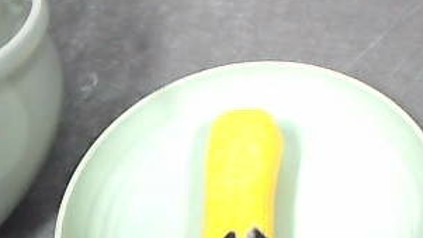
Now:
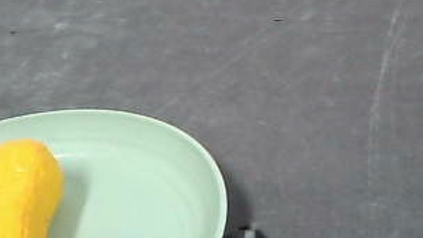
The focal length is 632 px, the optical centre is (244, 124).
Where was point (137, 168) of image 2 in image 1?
[349, 134]
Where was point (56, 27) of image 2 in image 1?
out of view
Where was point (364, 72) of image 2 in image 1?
out of view
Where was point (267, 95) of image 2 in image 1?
out of view
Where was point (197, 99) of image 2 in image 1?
[401, 42]
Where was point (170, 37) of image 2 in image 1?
out of view
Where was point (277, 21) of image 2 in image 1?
out of view
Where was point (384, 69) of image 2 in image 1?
out of view
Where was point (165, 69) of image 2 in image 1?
out of view
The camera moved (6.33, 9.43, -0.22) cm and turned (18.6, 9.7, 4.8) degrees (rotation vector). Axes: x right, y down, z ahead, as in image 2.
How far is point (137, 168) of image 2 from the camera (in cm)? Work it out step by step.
In image 1: (349, 134)
Lens distortion: small
With the camera's turn undone = (349, 134) rotated by (-18.6, -9.7, -4.8) degrees = (253, 342)
Disparity in y = 342 - 168 = 174 px
Pixels from centre = 342 - 124 = 218 px
Depth = (focal length * move down - pixels from centre * move ahead) / disparity = (632 * 9.43 - 218 * (-0.22)) / 174 = (5959.76 - (-47.96)) / 174 = 6007.72 / 174 = 34.5 cm
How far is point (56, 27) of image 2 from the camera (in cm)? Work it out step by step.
In image 1: out of view, so can't triangulate
Depth by eye: about 54.3 cm
